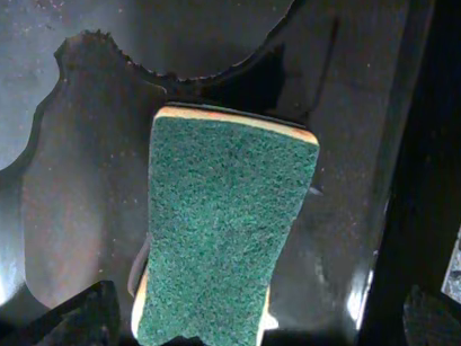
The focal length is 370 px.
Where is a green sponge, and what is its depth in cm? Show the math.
Position in the image: (231, 159)
Opposite edges: (150, 222), (282, 246)
Size in pixels = √((282 − 150)² + (246 − 222)²) = 134 px
Real size ≈ 4.7 cm
Distance = focal length × real size ÷ size in pixels = 370 × 4.7 ÷ 134 = 13.0 cm
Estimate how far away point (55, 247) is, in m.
0.157
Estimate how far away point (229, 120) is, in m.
0.118
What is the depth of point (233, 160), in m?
0.121
